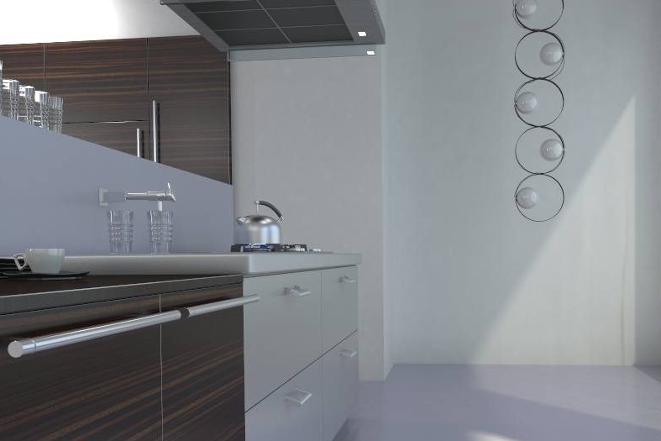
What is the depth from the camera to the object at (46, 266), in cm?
160.0
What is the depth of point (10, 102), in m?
2.146
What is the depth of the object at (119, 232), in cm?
208.9
